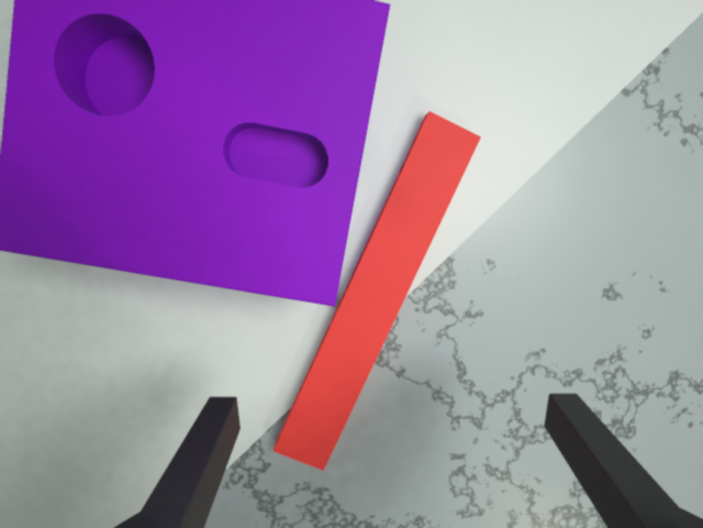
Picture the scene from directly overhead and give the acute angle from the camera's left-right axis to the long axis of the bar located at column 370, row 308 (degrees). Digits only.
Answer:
65
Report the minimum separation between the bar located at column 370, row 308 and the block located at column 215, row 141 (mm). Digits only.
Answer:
7
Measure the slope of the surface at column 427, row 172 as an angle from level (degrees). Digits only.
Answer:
0
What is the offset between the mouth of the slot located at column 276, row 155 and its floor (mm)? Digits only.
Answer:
8
